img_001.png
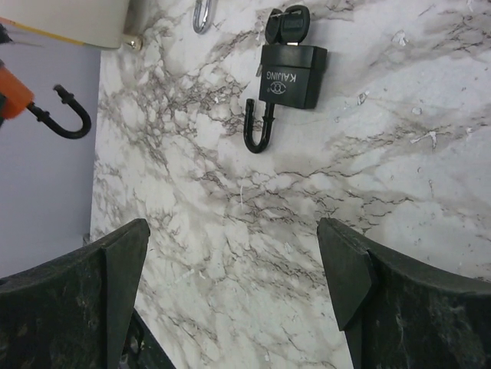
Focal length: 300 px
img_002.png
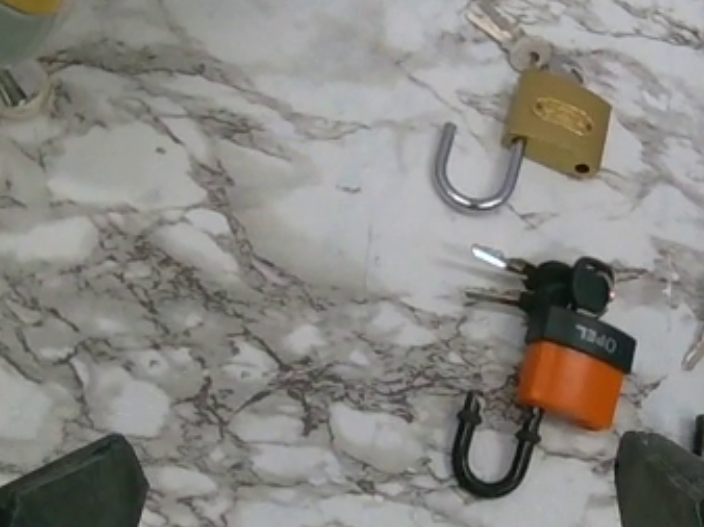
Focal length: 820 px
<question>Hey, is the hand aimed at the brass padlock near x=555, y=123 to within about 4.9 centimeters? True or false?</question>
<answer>False.</answer>
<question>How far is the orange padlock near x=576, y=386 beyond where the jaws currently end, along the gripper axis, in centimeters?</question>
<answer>12.0 centimeters.</answer>
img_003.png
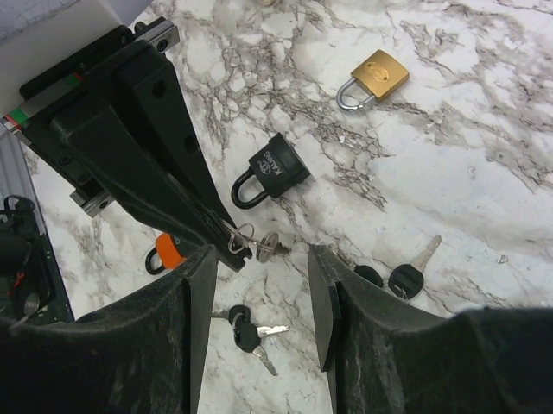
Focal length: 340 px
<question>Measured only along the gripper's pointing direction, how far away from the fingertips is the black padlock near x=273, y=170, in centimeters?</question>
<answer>17.4 centimeters.</answer>
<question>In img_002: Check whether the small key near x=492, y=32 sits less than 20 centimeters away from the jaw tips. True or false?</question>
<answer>False.</answer>
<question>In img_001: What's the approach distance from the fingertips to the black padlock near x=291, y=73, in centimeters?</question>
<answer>14.3 centimeters.</answer>
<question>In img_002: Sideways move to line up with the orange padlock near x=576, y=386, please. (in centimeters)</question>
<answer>Right 7.3 centimeters.</answer>
